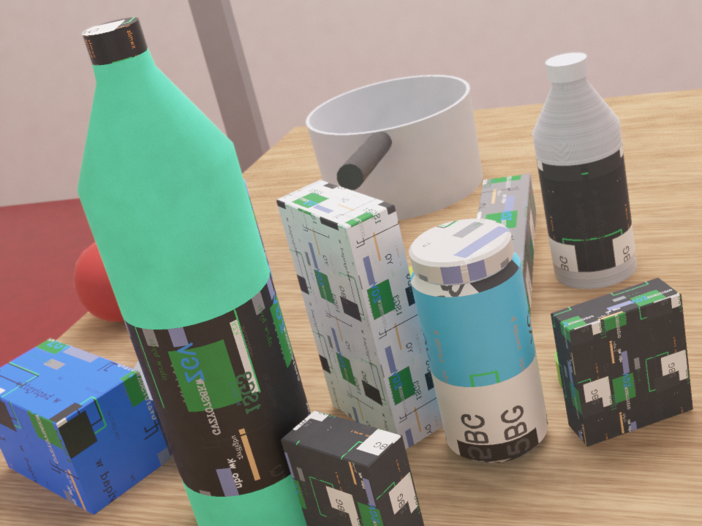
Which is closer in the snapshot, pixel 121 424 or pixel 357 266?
pixel 357 266

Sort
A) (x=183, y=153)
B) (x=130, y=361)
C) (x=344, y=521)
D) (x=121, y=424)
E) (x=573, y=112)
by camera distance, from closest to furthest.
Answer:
(x=183, y=153) < (x=344, y=521) < (x=121, y=424) < (x=573, y=112) < (x=130, y=361)

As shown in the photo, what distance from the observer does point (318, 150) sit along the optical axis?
104.1cm

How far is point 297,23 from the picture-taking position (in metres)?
3.639

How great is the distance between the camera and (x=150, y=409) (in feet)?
2.335

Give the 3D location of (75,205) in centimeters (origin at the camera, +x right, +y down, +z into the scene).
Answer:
(-111.3, -23.2, 419.4)

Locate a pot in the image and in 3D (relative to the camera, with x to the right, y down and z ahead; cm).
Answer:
(414, 151), at (6.0, -10.7, 99.2)

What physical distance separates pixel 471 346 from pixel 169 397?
17.6cm

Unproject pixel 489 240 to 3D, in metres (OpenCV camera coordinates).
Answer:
(0.080, -0.013, 0.600)

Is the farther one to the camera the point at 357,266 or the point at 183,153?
the point at 357,266

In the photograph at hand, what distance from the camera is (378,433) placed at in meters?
0.578

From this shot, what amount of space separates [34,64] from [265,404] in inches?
147.03

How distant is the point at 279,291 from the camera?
0.938 meters

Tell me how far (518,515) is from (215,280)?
221 millimetres

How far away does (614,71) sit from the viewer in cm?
340.0

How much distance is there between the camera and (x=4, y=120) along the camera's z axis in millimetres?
4199

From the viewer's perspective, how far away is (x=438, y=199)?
3.344ft

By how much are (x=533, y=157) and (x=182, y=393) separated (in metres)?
0.617
